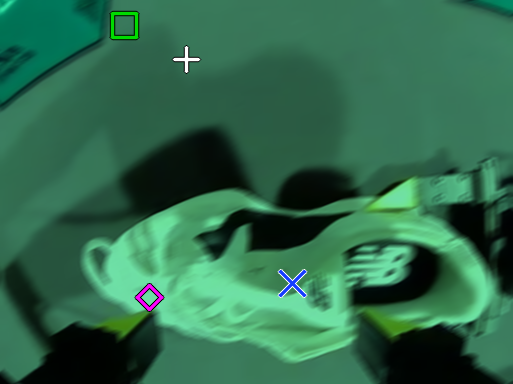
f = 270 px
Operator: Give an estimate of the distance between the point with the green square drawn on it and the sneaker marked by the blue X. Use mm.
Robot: 329 mm
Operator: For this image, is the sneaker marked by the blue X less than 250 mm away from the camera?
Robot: Yes
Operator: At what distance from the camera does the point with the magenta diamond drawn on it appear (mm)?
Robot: 193 mm
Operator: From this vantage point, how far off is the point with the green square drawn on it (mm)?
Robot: 256 mm
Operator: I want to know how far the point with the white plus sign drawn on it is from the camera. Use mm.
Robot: 244 mm
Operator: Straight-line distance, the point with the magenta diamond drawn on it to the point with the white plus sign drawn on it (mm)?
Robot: 223 mm
